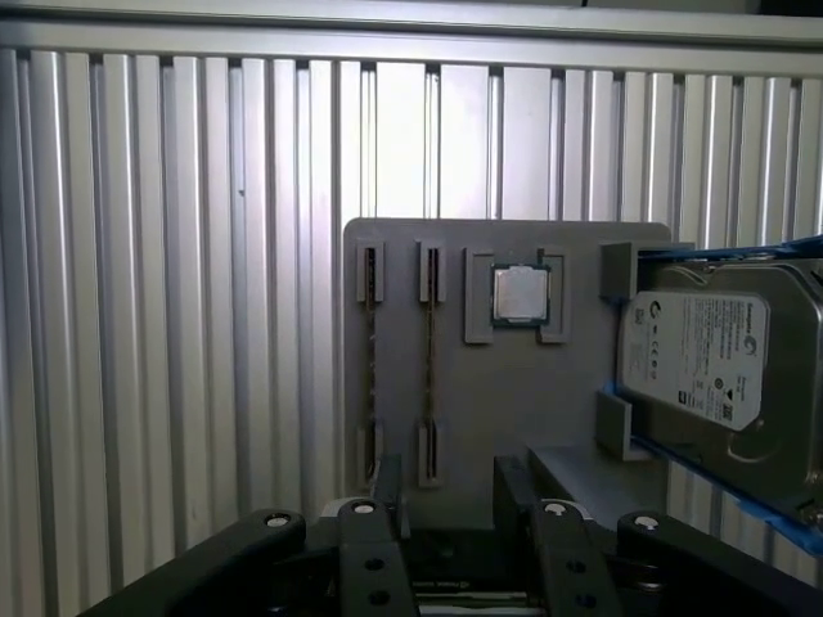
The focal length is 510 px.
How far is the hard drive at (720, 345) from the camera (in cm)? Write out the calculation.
Physical size: about 9.9 cm
Opposite edges: (720, 261), (720, 481)
Size in pixels = 481 - 261 = 220 px
Depth = focal length * physical size / size in pixels = 510 * 9.9 / 220 = 22.9 cm
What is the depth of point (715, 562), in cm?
9.2
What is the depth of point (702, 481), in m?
0.341
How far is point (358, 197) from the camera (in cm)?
31.1
